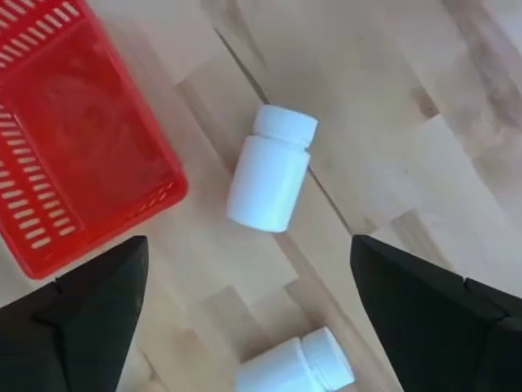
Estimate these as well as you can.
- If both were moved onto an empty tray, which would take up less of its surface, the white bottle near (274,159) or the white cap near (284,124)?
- the white cap
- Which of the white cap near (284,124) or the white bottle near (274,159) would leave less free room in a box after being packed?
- the white bottle
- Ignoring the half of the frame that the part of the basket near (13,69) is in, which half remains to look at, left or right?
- right
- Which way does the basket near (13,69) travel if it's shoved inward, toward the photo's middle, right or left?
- right
